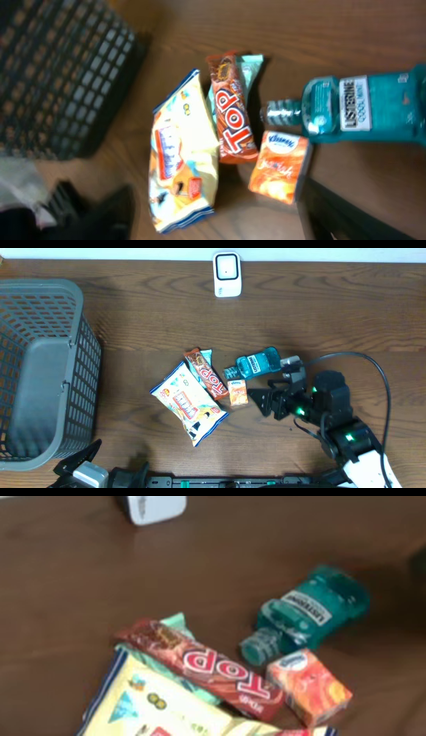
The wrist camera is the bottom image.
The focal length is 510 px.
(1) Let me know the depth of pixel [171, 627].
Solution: It's roughly 526 mm from the lens.
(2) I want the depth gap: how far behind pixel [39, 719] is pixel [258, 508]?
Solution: The gap is 286 mm.
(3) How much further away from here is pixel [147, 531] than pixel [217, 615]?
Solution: Roughly 110 mm farther from the camera.
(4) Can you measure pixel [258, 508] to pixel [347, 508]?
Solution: I get 139 mm.
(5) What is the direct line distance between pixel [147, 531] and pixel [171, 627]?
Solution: Just about 237 mm.
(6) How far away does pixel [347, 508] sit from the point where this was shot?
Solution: That's 788 mm.
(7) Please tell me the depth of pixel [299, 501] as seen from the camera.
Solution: 794 mm or so.
